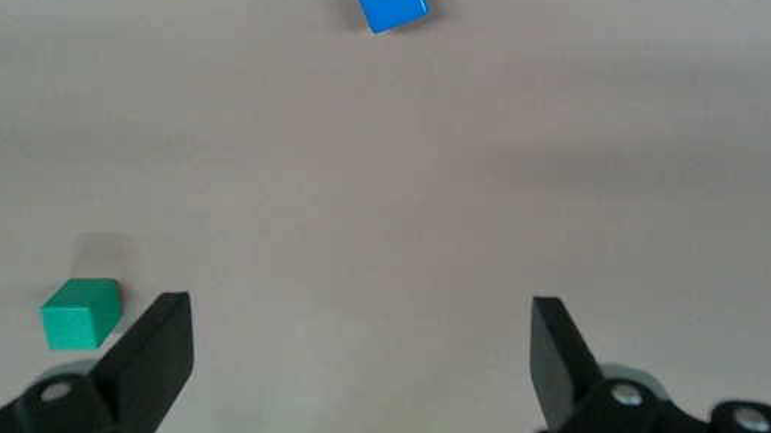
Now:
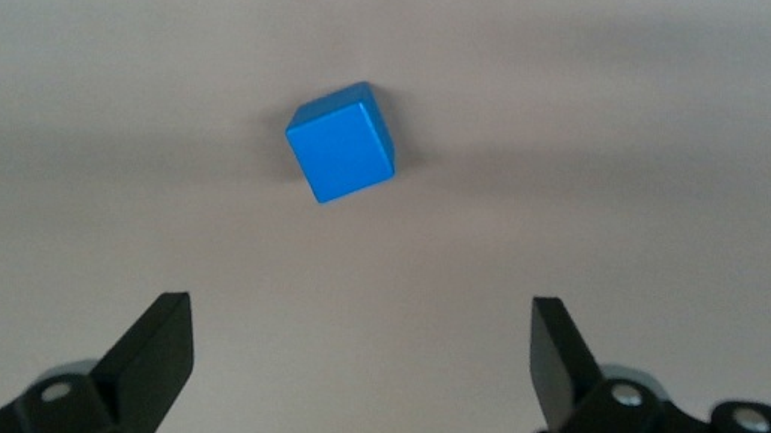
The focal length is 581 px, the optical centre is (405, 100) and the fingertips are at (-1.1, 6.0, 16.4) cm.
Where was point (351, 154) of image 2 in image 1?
out of view
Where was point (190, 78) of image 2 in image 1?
out of view
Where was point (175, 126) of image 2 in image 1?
out of view
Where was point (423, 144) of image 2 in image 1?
[449, 6]
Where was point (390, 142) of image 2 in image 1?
out of view
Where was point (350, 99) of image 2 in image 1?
out of view
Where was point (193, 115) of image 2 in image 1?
out of view
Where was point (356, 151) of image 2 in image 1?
out of view
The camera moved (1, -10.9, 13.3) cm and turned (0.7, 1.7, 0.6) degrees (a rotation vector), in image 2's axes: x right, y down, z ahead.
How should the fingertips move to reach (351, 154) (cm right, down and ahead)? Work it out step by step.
Match in image 1: out of view, so can't triangulate
Depth by eye ≈ 33.1 cm
Right of the camera = (x - centre x) × depth / focal length = (351 - 405) × 33.1 / 581 = -3.1 cm
Down from the camera = (y - centre y) × depth / focal length = (154 - 100) × 33.1 / 581 = 3.1 cm
Offset = (right, down, depth) - fingertips = (-3.1, 3.1, 33.1) - (-1.1, 6.0, 16.4) = (-2.0, -2.9, 16.7) cm
Is that point where the fingertips would close? no
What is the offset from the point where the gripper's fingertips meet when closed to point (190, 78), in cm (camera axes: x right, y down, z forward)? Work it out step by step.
Match in image 1: out of view, so can't triangulate
Depth by eye ≈ 36.5 cm
Right of the camera = (x - centre x) × depth / focal length = (190 - 405) × 36.5 / 581 = -13.5 cm
Down from the camera = (y - centre y) × depth / focal length = (78 - 100) × 36.5 / 581 = -1.4 cm
Offset = (right, down, depth) - fingertips = (-13.5, -1.4, 36.5) - (-1.1, 6.0, 16.4) = (-12.4, -7.4, 20.1) cm
Is that point where the fingertips would close? no
